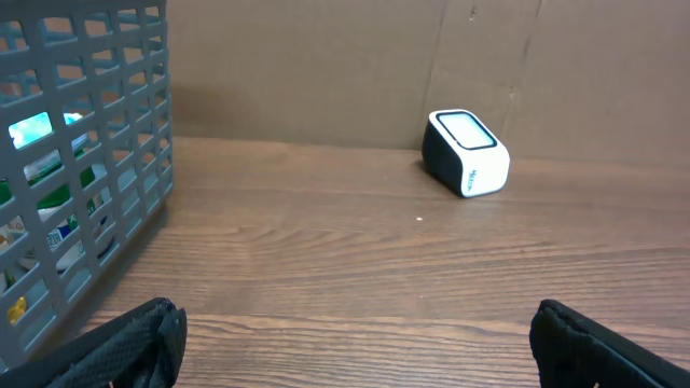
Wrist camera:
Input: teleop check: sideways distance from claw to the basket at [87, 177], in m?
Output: Left by 0.181 m.
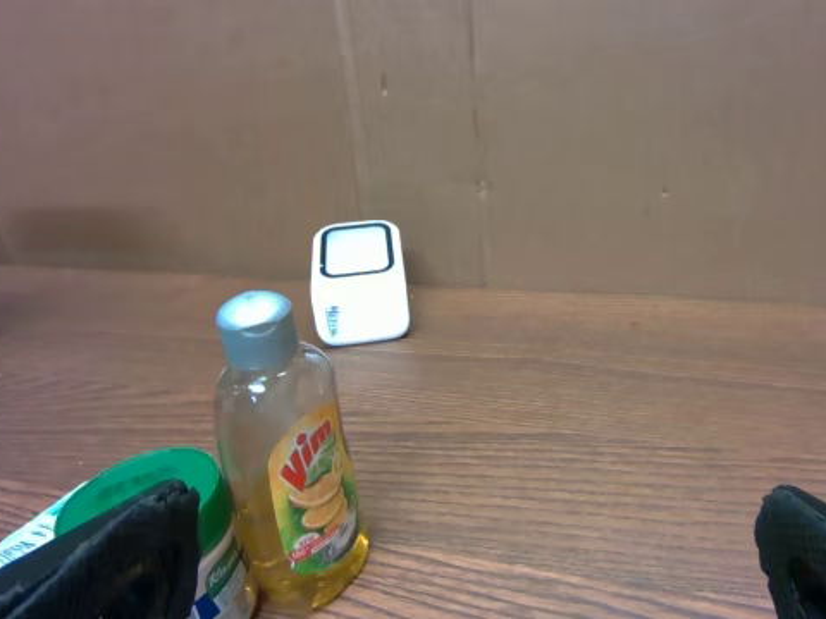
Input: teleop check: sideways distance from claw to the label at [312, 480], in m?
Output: Left by 0.085 m.
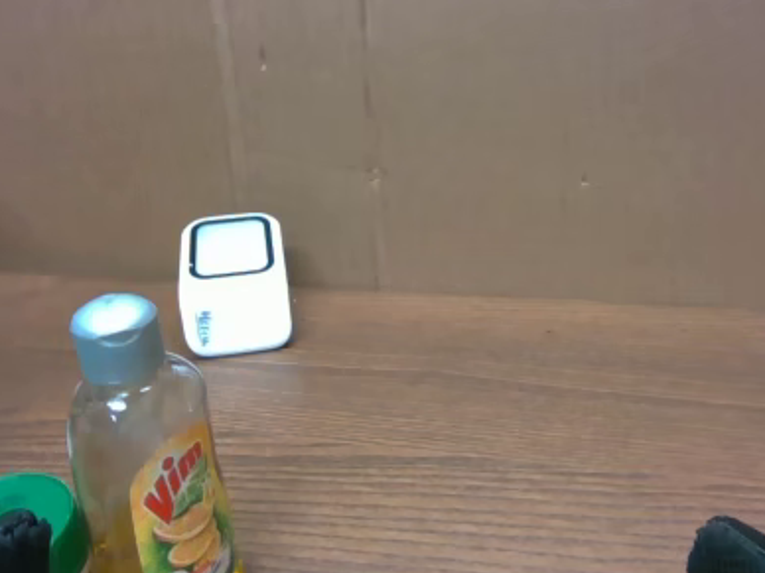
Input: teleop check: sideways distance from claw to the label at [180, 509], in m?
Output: Left by 0.085 m.
